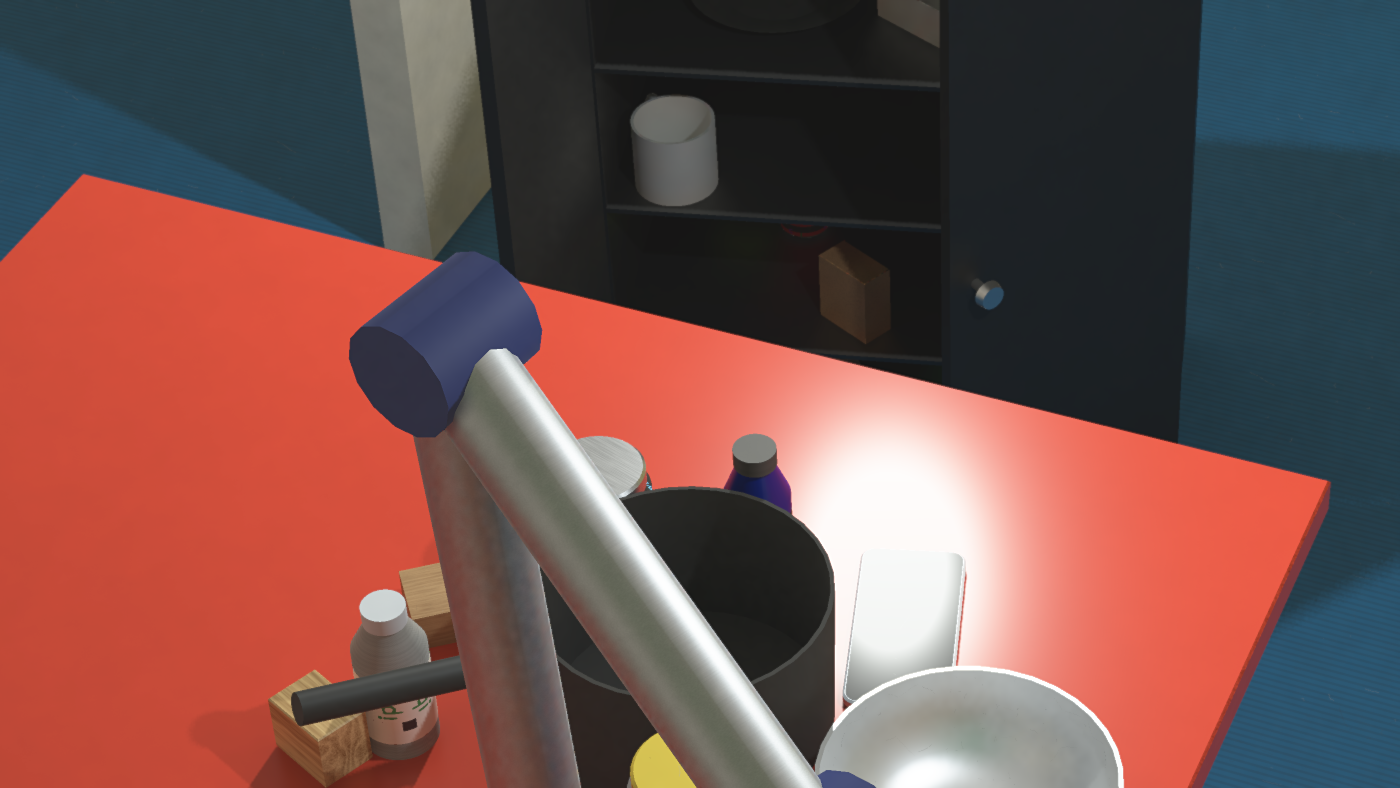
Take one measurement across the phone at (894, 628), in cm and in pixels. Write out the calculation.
True size ≈ 7.3 cm
Edge pixels: (852, 624), (958, 635)
Size in the image = √((958 − 852)² + (635 − 624)²) = 107 px
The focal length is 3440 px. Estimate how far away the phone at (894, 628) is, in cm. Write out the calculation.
Distance = focal length × true size ÷ size in the image = 3440 × 7.3 ÷ 107 = 234.7 cm
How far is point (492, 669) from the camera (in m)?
1.753
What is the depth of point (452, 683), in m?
2.174
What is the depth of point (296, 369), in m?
2.604
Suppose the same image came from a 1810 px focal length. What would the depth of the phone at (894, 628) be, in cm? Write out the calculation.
Distance = focal length × true size ÷ size in the image = 1810 × 7.3 ÷ 107 = 123.5 cm
